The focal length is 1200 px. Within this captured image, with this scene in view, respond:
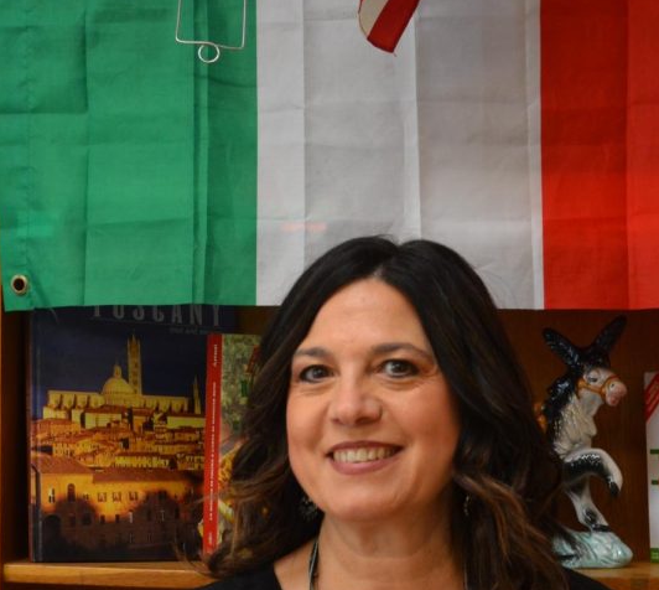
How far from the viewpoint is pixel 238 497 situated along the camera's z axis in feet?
5.05

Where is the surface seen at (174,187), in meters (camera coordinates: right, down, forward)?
(-0.21, -0.14, 1.63)

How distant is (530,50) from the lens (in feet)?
5.38

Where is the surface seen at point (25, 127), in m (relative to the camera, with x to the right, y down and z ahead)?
(-0.41, -0.23, 1.66)

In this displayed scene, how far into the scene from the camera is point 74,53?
1.66m

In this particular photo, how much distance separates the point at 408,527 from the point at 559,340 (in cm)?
43

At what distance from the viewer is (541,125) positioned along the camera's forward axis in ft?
5.36

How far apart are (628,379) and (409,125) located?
60 centimetres

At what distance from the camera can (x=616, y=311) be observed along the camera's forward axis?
77.4 inches

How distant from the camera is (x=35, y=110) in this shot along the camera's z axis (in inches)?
65.2

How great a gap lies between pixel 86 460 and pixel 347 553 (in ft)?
1.48

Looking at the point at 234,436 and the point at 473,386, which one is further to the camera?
the point at 234,436

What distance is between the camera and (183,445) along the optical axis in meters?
1.79

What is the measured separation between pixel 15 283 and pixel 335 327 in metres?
0.48

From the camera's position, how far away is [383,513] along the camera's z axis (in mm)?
1373

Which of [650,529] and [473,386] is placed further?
[650,529]

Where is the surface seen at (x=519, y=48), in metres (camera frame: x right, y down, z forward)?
(0.26, -0.34, 1.64)

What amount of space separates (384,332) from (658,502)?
1.95 feet

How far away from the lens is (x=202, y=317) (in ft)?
6.17

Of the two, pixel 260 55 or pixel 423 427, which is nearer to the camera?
pixel 423 427

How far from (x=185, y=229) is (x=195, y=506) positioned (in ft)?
1.38
